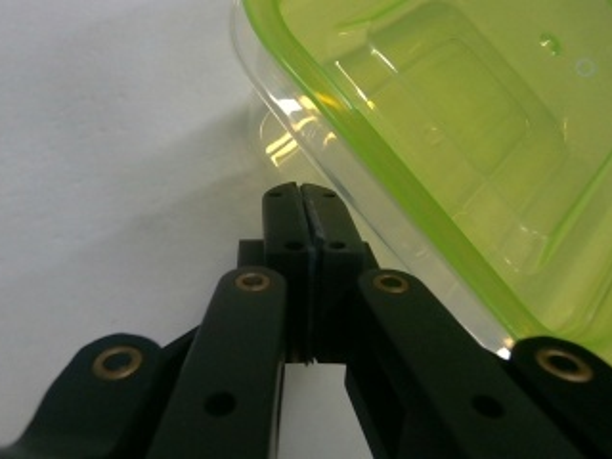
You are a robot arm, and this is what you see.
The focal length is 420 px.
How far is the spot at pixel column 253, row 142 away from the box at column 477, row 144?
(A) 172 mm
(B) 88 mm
(B)
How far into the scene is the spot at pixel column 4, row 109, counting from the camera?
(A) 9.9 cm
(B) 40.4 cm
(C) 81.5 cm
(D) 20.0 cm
(A)
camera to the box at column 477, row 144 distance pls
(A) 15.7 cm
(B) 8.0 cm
(A)
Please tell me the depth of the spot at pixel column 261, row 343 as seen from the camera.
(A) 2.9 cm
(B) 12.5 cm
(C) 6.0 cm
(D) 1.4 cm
(C)
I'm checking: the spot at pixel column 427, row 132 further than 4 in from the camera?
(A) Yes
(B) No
(A)
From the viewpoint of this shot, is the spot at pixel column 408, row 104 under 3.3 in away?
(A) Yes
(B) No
(B)
